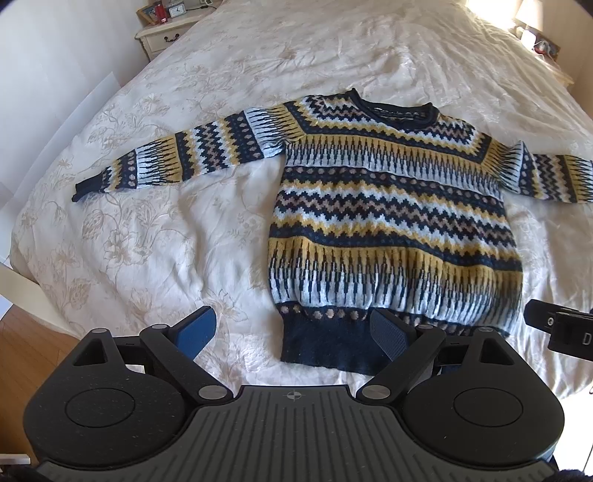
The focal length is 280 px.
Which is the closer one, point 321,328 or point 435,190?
point 321,328

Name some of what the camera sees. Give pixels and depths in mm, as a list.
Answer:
- cream floral bedspread (155, 237): 372 mm
- nightstand (167, 35): 1260 mm
- navy hem (326, 349): 322 mm

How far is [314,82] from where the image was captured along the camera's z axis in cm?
54.7

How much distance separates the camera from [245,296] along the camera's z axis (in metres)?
0.351

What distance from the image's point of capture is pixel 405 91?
20.81 inches

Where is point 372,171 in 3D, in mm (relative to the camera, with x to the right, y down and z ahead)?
(122, -112, 420)

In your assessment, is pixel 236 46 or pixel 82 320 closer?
pixel 82 320

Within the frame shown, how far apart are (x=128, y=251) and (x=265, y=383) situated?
279mm

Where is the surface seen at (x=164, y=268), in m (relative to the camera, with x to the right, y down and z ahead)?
(-0.192, 0.038, 0.368)

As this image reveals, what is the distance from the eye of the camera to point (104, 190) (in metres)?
0.393

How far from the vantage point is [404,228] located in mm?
365

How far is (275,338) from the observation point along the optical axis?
1.116 feet

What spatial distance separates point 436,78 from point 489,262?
0.523m

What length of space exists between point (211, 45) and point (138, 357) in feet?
3.087

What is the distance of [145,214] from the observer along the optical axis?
1.264ft

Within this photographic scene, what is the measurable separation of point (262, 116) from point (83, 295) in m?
0.454

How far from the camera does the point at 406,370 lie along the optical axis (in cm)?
6.9
